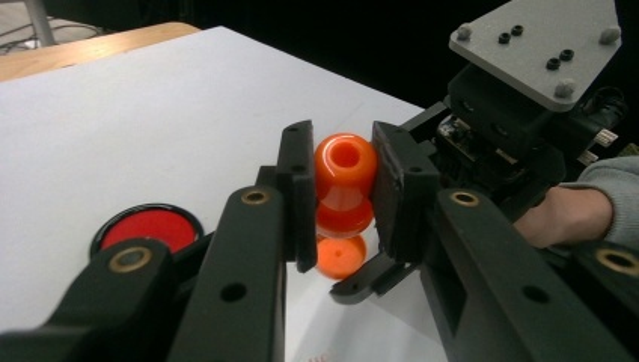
1. At what distance from the camera does the disc at column 339, row 255 appear in centimeters? A rough figure will do. Reply in plain English.
About 15cm.
2. Determine whether the spot at column 30, row 136 is positioned farther from the camera than the spot at column 192, row 263. Yes or no?
Yes
3. Of the two, the spot at column 119, row 124 and the orange knob at column 345, row 163, which one is farther back? Reply in plain English.
Looks like the spot at column 119, row 124.
4. As seen in the photo, which lies farther from the camera: the spot at column 0, row 236 or the spot at column 253, row 134? Reply in plain English.
The spot at column 253, row 134, it's more distant.
5. Estimate the distance from the camera to the spot at column 314, row 263. Give it in centimeters. A rough figure will do. Reply in plain English.
The depth is 9cm.
6. Tell me if the spot at column 376, row 100 is beyond 40cm from the camera. Yes or no?
Yes
